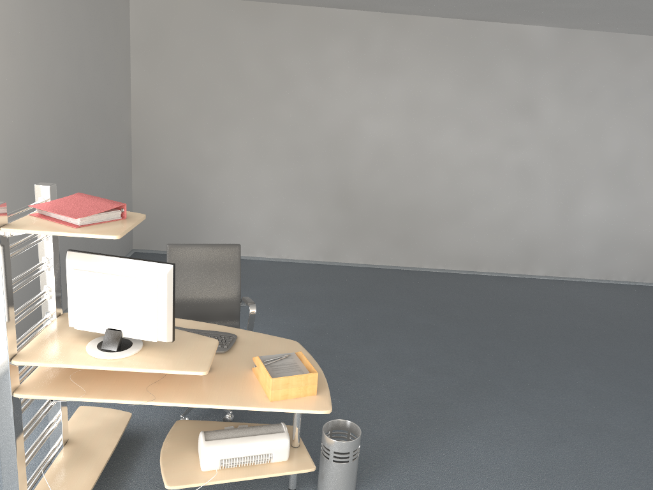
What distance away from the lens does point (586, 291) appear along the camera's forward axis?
22.4 feet

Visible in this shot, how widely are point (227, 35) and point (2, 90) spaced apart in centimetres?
309

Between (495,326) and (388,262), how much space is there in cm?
191

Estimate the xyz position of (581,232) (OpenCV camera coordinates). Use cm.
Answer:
(321, -16, 710)

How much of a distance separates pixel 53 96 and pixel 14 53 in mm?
657

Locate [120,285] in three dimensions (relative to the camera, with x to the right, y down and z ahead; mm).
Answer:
(-919, 180, 2520)

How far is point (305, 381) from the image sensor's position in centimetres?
259

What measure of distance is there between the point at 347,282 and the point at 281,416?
2.87 meters

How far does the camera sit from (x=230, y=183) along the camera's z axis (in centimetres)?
682

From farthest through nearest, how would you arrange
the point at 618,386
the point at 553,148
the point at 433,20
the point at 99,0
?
the point at 553,148 > the point at 433,20 > the point at 99,0 > the point at 618,386

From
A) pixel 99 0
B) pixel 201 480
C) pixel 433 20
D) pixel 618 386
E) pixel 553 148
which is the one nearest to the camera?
pixel 201 480

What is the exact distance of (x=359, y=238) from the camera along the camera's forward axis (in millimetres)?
7047

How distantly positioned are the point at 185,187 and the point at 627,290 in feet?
18.3

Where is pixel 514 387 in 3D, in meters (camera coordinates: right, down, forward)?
(1.45, 1.10, 4.38)

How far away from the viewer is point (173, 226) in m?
6.94

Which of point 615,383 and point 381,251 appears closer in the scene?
point 615,383

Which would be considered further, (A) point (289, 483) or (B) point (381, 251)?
(B) point (381, 251)

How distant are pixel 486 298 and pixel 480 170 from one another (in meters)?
1.59

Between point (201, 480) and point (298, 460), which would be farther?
point (298, 460)

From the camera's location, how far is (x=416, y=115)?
21.9ft

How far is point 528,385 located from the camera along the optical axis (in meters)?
4.44

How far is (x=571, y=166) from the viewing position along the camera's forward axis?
688cm

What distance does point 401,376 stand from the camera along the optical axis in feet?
14.5
